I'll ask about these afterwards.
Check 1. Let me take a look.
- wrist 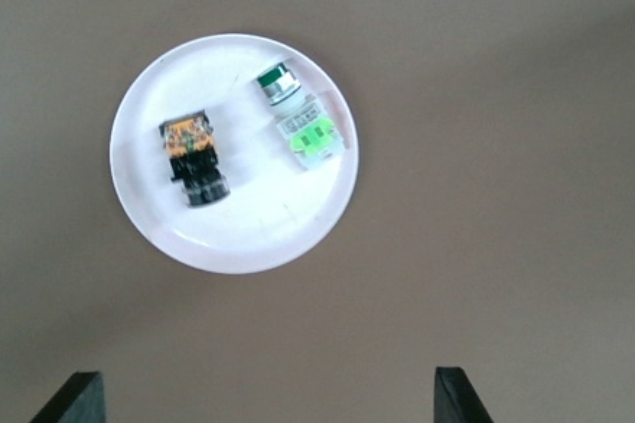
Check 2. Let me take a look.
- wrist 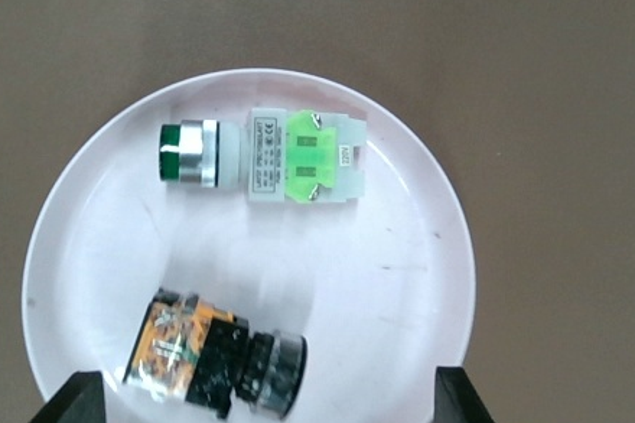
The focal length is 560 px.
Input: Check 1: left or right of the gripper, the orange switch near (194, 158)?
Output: Left, that's it.
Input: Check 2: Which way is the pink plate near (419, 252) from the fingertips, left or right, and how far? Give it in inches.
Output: Probably 2.4 inches right.
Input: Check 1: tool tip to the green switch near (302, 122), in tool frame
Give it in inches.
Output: Should be 0.2 inches right, 3.0 inches up and 9.8 inches forward.
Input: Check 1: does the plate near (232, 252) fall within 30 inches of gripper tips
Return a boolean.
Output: True
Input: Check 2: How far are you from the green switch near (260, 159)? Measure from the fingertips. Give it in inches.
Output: My estimate: 3.4 inches.
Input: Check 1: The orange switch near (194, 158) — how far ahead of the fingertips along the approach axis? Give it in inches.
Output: Roughly 9.8 inches ahead of the tips.
